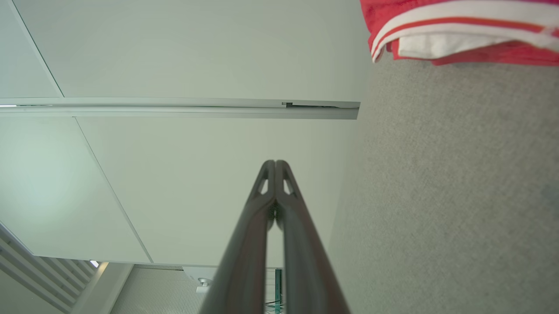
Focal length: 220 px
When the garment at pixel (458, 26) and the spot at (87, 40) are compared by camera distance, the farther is the spot at (87, 40).
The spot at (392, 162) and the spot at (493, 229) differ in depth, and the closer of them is the spot at (493, 229).
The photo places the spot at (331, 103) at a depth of seventy-one centimetres.
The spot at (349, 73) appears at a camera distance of sixty-five centimetres.
